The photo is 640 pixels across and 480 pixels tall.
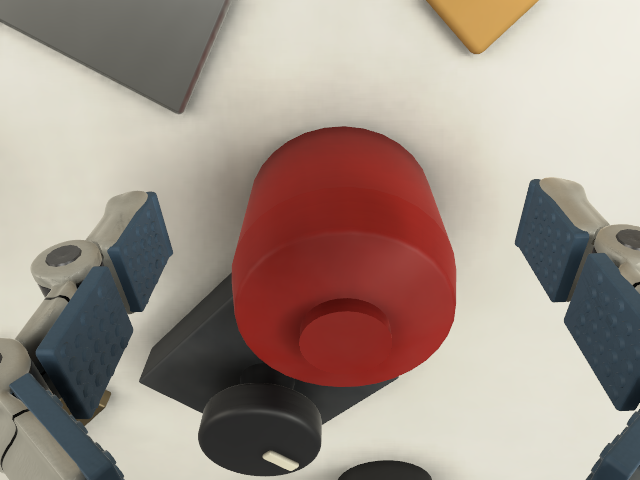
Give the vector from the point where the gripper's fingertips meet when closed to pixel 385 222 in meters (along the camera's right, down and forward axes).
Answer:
(0.018, 0.001, 0.030)

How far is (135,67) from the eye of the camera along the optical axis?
0.669 feet

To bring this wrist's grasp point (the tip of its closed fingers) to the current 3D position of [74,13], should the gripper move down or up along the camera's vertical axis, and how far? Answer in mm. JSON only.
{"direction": "up", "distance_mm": 86}

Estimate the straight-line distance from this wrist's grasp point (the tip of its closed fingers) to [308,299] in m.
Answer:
0.049

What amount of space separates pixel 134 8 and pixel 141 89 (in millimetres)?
34

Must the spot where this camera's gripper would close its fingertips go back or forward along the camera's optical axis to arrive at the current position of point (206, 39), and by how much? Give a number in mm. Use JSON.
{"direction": "forward", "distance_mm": 57}

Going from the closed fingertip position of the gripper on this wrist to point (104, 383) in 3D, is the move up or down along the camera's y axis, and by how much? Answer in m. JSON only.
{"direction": "down", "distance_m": 0.040}

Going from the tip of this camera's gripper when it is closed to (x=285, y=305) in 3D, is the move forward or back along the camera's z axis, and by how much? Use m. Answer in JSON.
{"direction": "forward", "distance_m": 0.041}

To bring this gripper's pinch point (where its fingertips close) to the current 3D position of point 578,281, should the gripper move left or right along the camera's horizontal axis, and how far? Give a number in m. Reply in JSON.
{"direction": "right", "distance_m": 0.054}

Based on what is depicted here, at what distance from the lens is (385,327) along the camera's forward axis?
17.4cm

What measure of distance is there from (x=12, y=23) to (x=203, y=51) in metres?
0.079

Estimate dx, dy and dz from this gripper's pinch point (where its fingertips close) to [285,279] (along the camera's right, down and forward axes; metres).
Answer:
(-0.019, 0.022, 0.035)

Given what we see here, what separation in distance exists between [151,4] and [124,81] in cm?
3.6

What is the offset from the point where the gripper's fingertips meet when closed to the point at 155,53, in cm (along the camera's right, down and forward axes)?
(-7.7, -7.3, 6.1)

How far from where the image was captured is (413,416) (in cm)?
36.9

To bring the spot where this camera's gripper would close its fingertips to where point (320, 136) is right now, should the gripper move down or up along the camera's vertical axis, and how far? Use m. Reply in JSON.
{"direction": "up", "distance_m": 0.042}

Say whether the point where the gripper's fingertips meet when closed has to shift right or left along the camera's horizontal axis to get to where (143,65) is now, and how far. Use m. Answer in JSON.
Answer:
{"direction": "left", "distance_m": 0.084}

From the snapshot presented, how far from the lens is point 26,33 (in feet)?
0.645

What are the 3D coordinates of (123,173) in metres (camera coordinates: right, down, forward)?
(-0.103, -0.035, 0.244)

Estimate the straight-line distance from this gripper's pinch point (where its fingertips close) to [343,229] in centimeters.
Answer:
2.5
